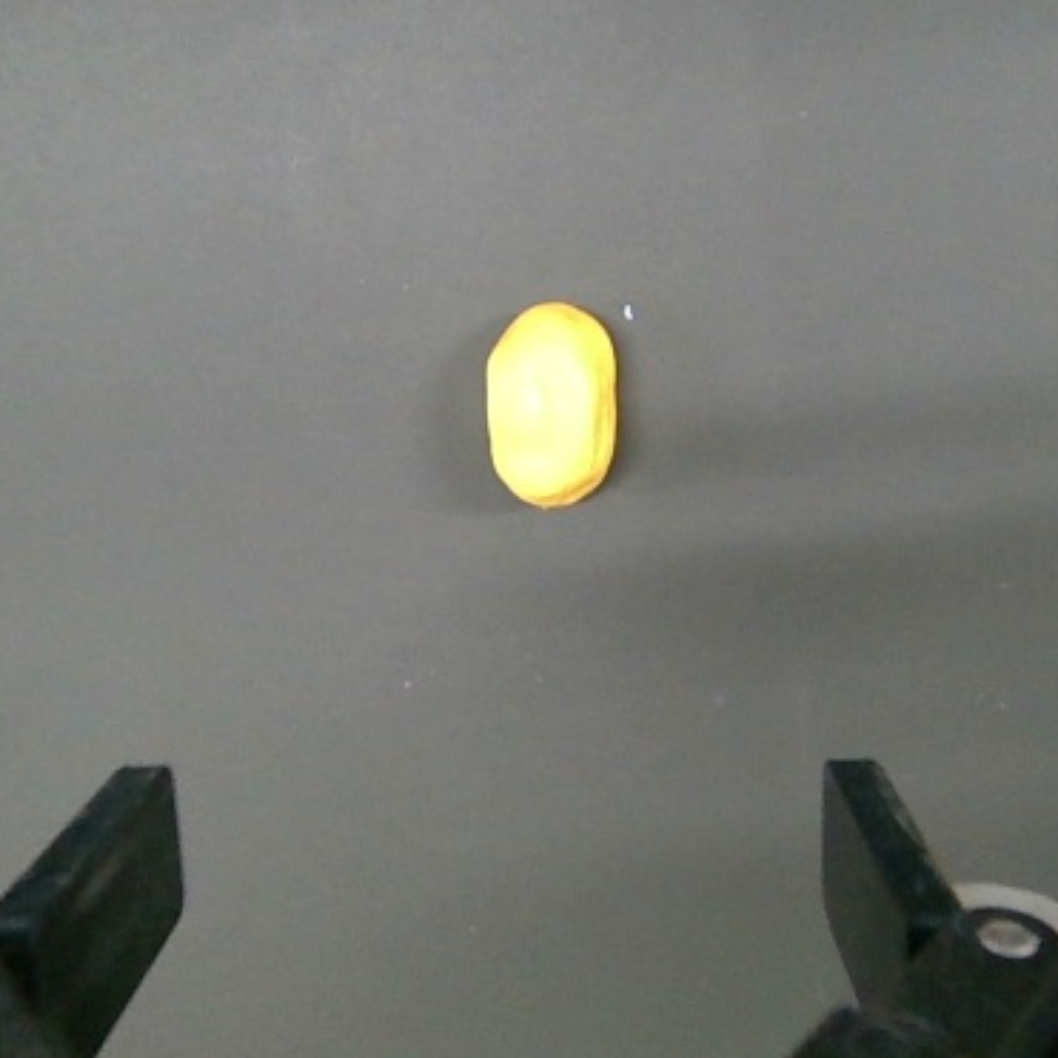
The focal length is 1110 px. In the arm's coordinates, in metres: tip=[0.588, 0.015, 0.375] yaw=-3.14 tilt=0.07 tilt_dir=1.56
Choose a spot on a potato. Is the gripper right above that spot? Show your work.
Potato: at (557, 406)
Spot straight below the gripper: (551, 439)
Error right in the picture ≈ 0.003 m
Error up in the picture ≈ 0.015 m
Picture right, in the arm's axes = (cos(yaw), sin(yaw)) = (cos(-3.14), sin(-3.14)) = (-1.000, -0.002)
Picture up, in the arm's axes = (-sin(yaw), cos(yaw)) = (0.002, -1.000)
Move = error right × picture right + error up × picture up = 0.003 × (-1.000, -0.002) + 0.015 × (0.002, -1.000) = (-0.003, -0.015) m
Target = tip + move = (0.588, 0.015) + (-0.003, -0.015) = (0.585, 0.000) m
Distance to move = √((-0.003)² + (-0.015)²) = 0.015 m
Lined up (within 0.02 m)? 0.015 < 0.02, so yes
